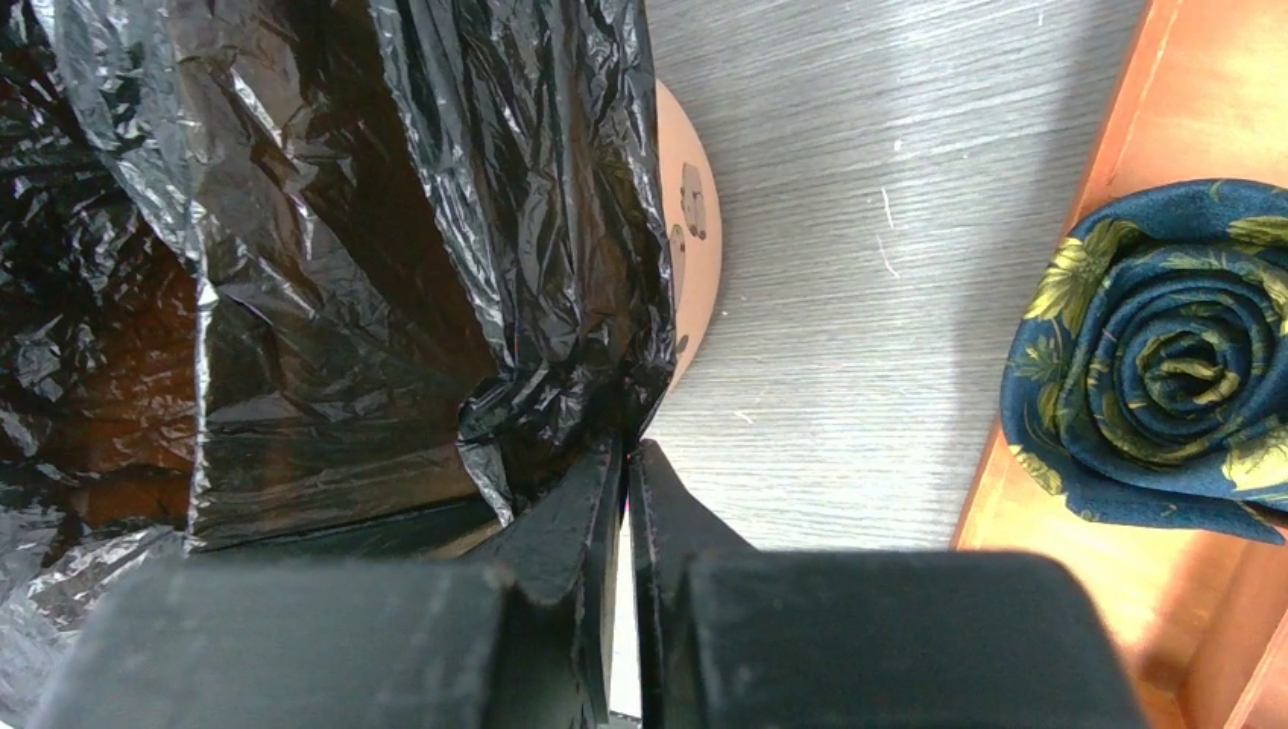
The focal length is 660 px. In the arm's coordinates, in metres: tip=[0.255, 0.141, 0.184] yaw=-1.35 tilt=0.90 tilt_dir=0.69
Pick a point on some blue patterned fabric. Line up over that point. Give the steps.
Blue patterned fabric: at (1147, 365)
Going straight down, the gripper lands at: (816, 376)
Offset right in the picture ≈ 0.116 m
Offset up in the picture ≈ 0.013 m
Picture right, in the arm's axes = (cos(yaw), sin(yaw)) = (cos(-1.35), sin(-1.35)) = (0.219, -0.976)
Picture up, in the arm's axes = (-sin(yaw), cos(yaw)) = (0.976, 0.219)
Move = offset right × picture right + offset up × picture up = 0.116 × (0.219, -0.976) + 0.013 × (0.976, 0.219) = (0.038, -0.110) m
Target = tip + move = (0.255, 0.141) + (0.038, -0.110) = (0.293, 0.031) m
Length of the move = √(0.038² + (-0.110)²) = 0.116 m
Lined up to begin with (within 0.02 m)? 0.116 ≥ 0.02, so no
